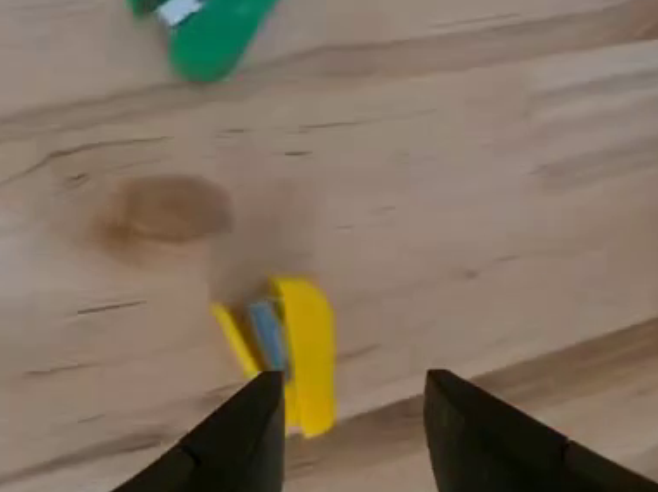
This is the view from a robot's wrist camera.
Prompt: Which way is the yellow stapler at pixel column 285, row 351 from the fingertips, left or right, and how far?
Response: 1.6 cm to the left

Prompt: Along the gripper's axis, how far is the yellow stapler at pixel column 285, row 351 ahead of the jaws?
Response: 2.9 cm

